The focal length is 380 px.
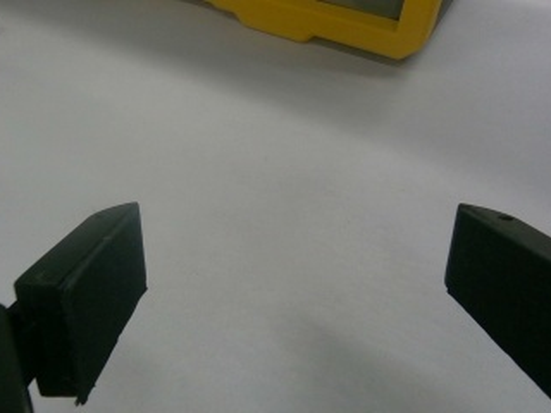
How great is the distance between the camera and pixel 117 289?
7.9 cm

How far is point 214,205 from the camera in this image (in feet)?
0.577

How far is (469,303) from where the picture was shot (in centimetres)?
8.9

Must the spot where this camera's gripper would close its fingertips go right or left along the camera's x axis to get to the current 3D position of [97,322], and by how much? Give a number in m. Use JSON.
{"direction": "left", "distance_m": 0.038}

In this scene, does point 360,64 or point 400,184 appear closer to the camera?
point 400,184

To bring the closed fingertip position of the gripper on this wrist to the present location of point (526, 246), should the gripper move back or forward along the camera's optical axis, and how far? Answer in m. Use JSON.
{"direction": "back", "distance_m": 0.039}

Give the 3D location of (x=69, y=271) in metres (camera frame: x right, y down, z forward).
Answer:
(-0.036, 0.011, 0.064)

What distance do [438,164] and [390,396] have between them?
0.117 meters

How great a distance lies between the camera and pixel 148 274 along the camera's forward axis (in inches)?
6.03

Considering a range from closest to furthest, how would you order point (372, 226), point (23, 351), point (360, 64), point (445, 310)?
point (23, 351), point (445, 310), point (372, 226), point (360, 64)

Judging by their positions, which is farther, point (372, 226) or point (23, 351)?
point (372, 226)

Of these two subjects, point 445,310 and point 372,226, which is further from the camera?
point 372,226

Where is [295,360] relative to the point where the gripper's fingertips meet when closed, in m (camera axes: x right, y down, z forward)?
(0.003, 0.049, 0.022)

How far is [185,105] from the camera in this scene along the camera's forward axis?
220 mm

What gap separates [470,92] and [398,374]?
0.178 meters

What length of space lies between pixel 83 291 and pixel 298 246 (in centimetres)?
10.7

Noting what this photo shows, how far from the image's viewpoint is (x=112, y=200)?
0.580ft

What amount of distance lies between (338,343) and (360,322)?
0.012 meters

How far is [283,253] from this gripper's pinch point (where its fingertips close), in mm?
50

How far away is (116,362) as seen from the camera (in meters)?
0.132

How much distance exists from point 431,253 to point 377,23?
14.8cm

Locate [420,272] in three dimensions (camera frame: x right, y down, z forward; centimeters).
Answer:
(6.0, 2.7, 15.7)

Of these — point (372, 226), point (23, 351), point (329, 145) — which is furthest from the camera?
point (329, 145)

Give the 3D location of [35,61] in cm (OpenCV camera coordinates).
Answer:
(-16.5, -10.0, 24.8)

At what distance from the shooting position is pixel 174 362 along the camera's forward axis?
13.3 cm

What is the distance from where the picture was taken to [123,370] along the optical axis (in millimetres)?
131

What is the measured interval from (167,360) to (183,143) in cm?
11.3
